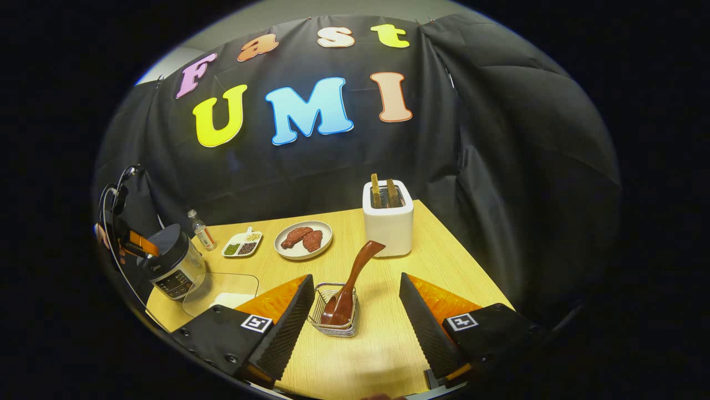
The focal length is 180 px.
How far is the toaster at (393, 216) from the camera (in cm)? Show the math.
Actual size ~ 11.4 cm
Edges: (364, 220), (412, 215)
Apparent size = sqrt((412 - 364)**2 + (220 - 215)**2) = 48 px
Depth = focal length * actual size / apparent size = 180 * 11.4 / 48 = 42.8 cm
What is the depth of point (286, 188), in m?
0.784
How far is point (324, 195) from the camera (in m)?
0.832
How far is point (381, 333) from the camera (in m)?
0.251
